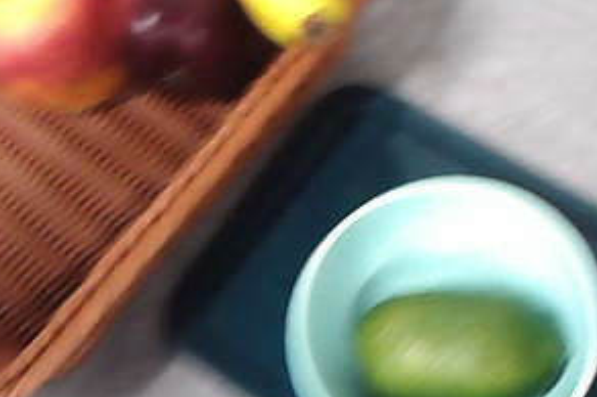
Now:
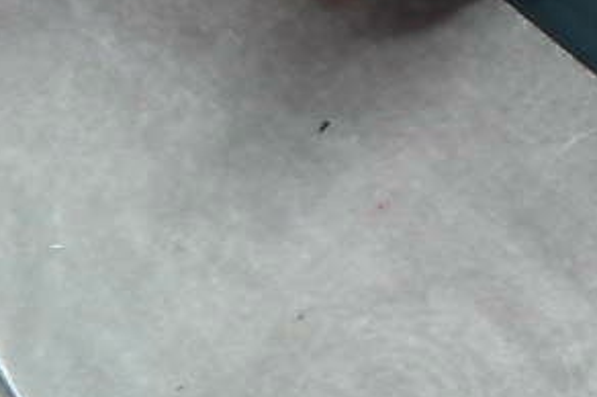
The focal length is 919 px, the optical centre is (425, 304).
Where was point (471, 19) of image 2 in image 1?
[169, 382]
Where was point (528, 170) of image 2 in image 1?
out of view
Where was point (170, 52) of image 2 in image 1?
out of view
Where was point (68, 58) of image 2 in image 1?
out of view
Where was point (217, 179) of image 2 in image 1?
out of view
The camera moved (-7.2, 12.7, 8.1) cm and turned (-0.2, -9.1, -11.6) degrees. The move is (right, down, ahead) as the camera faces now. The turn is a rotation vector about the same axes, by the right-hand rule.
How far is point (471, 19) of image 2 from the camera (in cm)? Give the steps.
Match in image 1: (169, 382)
Lens distortion: small
Corrected for the turn = (169, 382) rotated by (0.2, 9.1, 11.6) degrees = (310, 339)
Shift in y = 339 - 19 = 320 px
Pixels from centre = 339 - 304 = 35 px
Depth = (focal length × move down - pixels from centre × move ahead) / shift = (919 × 12.7 - 35 × 8.1) / 320 = (11671.3 - 283.5) / 320 = 11387.8 / 320 = 35.6 cm
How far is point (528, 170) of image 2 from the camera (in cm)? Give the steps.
Match in image 1: out of view, so can't triangulate
Depth by eye ≈ 32.7 cm
